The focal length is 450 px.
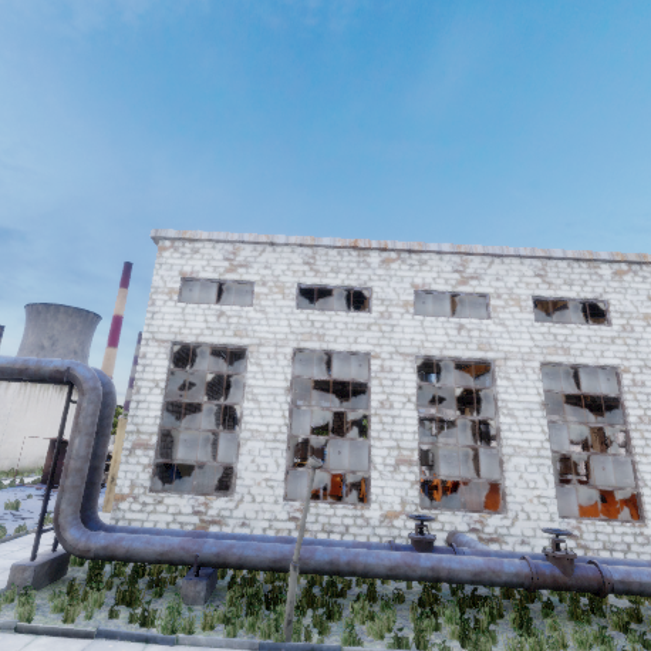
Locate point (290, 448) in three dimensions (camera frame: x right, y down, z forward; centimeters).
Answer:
(-263, 871, 3365)

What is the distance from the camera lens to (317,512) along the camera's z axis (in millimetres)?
15551

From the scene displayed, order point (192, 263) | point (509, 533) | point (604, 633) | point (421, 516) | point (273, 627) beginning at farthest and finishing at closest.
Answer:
point (192, 263) > point (509, 533) > point (421, 516) > point (604, 633) > point (273, 627)

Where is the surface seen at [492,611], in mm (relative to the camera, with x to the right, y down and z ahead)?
(3727, 6413, 11206)

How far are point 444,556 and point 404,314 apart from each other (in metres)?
8.33

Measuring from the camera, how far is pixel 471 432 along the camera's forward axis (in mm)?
33888

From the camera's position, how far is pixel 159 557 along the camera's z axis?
35.8ft

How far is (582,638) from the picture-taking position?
10.0m

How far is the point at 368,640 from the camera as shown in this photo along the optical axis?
31.7ft

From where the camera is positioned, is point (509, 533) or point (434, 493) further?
point (434, 493)

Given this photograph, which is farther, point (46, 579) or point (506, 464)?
point (506, 464)

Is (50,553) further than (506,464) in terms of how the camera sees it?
No

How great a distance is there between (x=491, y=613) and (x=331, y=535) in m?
5.50

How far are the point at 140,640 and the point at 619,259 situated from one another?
763 inches

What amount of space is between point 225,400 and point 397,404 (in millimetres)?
19474

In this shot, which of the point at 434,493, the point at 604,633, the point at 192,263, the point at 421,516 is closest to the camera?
the point at 604,633

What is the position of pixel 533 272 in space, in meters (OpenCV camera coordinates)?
(8.06, -2.16, 18.15)

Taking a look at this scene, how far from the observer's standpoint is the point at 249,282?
57.4 feet

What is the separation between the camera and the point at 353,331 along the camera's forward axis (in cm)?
1712

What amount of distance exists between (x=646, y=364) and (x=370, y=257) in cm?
1065

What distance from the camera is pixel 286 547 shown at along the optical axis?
11.3 meters

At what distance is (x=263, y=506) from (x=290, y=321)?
6329 mm

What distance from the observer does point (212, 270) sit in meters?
17.4
